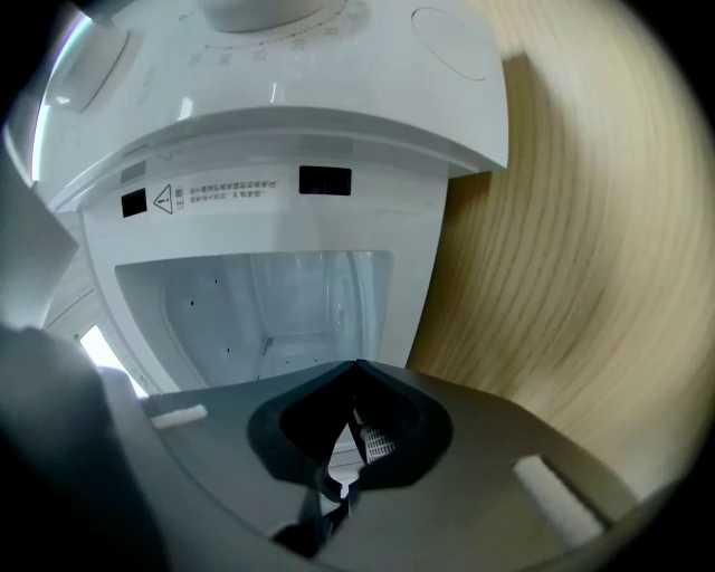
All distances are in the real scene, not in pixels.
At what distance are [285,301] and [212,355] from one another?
0.175 m

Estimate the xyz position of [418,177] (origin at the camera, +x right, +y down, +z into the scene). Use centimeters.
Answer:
(2.9, -5.0, 7.0)

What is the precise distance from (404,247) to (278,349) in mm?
361

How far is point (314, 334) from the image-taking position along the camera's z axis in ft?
1.257

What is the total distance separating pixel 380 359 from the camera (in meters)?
0.115

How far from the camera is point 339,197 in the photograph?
0.067 metres

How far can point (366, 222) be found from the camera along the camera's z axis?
0.244 feet

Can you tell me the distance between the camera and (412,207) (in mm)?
76

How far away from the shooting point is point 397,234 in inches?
3.17

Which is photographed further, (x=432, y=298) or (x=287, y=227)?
(x=432, y=298)

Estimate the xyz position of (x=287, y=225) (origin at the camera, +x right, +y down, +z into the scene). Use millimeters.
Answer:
(-30, -24, 67)

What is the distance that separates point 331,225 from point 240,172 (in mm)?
44

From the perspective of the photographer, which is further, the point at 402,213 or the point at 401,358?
the point at 401,358

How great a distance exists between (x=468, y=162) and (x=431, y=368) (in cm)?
13.7

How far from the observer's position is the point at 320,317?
37.2 centimetres

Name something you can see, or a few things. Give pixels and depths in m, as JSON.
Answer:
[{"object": "warning label", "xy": [223, 193], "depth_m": 0.054}]

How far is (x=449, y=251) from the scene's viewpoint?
102 mm

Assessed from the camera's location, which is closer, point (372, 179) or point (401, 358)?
point (372, 179)
